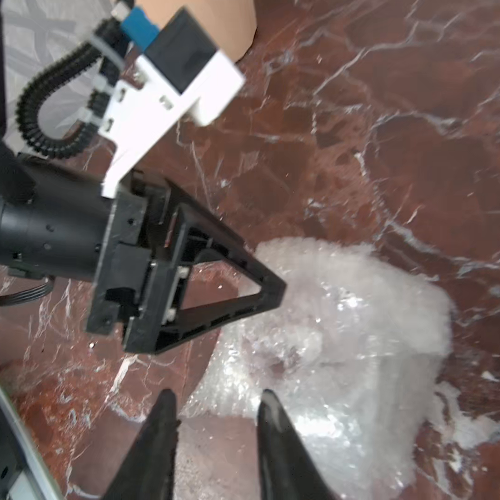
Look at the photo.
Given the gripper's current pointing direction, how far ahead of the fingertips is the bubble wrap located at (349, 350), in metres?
0.071 metres
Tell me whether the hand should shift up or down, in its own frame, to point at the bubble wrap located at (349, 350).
down
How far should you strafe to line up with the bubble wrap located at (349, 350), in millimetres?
right: 78 millimetres
